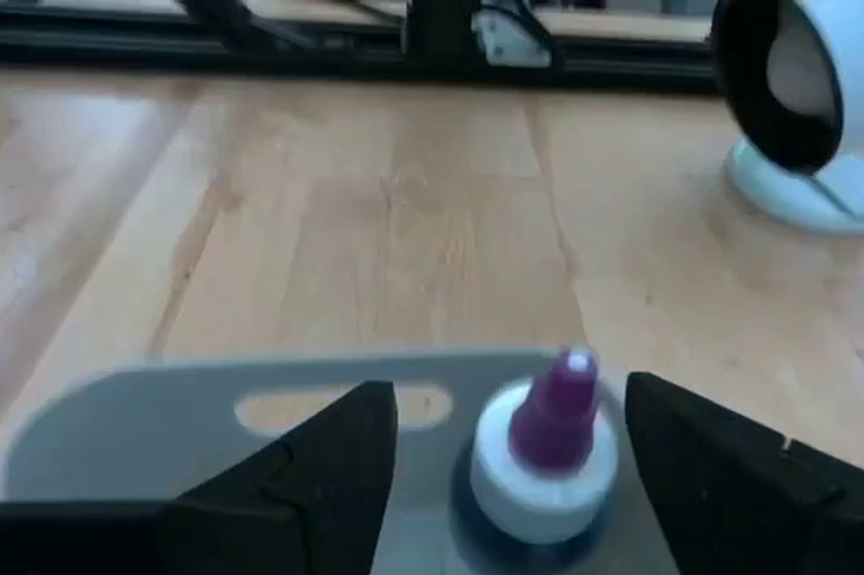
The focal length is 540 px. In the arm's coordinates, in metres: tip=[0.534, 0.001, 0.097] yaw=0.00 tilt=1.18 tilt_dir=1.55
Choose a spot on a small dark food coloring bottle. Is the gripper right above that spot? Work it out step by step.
Small dark food coloring bottle: pixel (546, 448)
Going straight down, the gripper lands at: (508, 421)
Error right in the picture ≈ 0.007 m
Error up in the picture ≈ -0.009 m
Picture right, in the arm's axes = (cos(yaw), sin(yaw)) = (cos(0.00), sin(0.00)) = (1.000, 0.000)
Picture up, in the arm's axes = (-sin(yaw), cos(yaw)) = (0.000, 1.000)
Move = error right * picture right + error up * picture up = 0.007 * (1.000, 0.000) + (-0.009) * (0.000, 1.000) = (0.007, -0.009) m
Goal = tip + move = (0.534, 0.001) + (0.007, -0.009) = (0.541, -0.008) m
Distance to move = sqrt(0.007^2 + (-0.009)^2) = 0.011 m
Lined up (within 0.02 m)? 0.011 < 0.02, so yes
